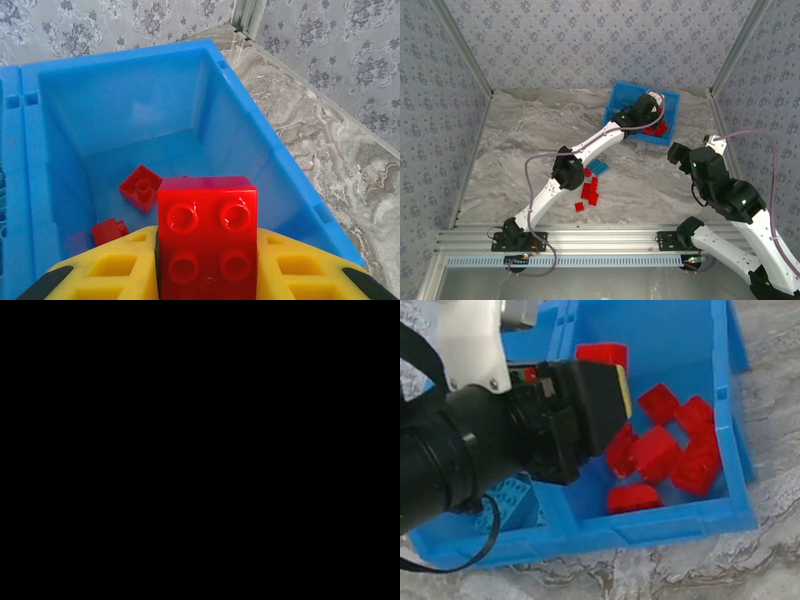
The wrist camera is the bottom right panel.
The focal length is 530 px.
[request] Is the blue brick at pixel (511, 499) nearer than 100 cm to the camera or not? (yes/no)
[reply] Yes.
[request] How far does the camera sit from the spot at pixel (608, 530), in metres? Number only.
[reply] 0.423
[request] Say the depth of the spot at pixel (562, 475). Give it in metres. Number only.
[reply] 0.303
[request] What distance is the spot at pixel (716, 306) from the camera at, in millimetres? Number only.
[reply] 435
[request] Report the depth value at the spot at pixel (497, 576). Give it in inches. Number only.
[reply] 20.3
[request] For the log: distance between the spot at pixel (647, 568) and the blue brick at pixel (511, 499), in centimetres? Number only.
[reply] 16.3
